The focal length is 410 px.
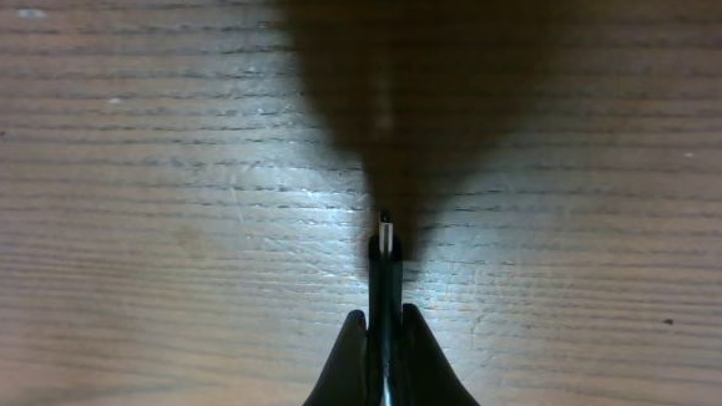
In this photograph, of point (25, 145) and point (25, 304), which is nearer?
point (25, 145)

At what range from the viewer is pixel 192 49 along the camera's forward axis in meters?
0.069

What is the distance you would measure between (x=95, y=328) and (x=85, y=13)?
0.104m

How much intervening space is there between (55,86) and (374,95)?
0.197 ft

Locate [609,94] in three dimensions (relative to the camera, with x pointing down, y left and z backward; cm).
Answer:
(-1.8, -4.1, -6.6)

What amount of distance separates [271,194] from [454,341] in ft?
0.225

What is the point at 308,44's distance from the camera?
0.066 metres

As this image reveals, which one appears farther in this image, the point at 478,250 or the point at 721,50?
the point at 478,250

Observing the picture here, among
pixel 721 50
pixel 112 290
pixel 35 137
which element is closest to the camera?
pixel 721 50

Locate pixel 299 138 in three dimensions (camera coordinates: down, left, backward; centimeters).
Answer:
(-1.2, 1.2, -7.8)

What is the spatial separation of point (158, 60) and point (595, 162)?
0.081m

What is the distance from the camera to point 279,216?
91 millimetres

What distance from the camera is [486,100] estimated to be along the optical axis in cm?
6.9

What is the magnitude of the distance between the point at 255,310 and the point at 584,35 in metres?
0.102

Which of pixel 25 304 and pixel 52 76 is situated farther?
pixel 25 304

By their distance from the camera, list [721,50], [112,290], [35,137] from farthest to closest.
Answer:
[112,290], [35,137], [721,50]

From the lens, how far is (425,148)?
7.6 centimetres

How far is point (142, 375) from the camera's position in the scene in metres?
0.149

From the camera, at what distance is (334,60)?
0.220 feet

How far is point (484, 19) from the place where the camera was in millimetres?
60

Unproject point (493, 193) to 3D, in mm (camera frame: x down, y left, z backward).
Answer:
(-2, -27, -81)

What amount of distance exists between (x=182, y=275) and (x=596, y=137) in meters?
0.103

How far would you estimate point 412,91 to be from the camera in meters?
0.069
